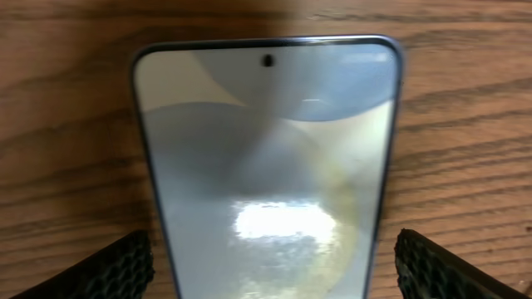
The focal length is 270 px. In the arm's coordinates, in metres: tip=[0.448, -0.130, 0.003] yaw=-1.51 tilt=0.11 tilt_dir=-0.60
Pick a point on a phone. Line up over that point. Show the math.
Phone: at (267, 111)
Going straight down, the gripper lands at: (262, 230)
Offset right in the picture ≈ 0.001 m
Offset up in the picture ≈ 0.046 m
Picture right, in the arm's axes = (cos(yaw), sin(yaw)) = (cos(-1.51), sin(-1.51)) = (0.061, -0.998)
Picture up, in the arm's axes = (-sin(yaw), cos(yaw)) = (0.998, 0.061)
Move = offset right × picture right + offset up × picture up = 0.001 × (0.061, -0.998) + 0.046 × (0.998, 0.061) = (0.046, 0.002) m
Goal = tip + move = (0.448, -0.130) + (0.046, 0.002) = (0.494, -0.128) m
Length of the move = √(0.046² + 0.002²) = 0.046 m
Lined up to begin with (within 0.02 m)? 0.046 ≥ 0.02, so no
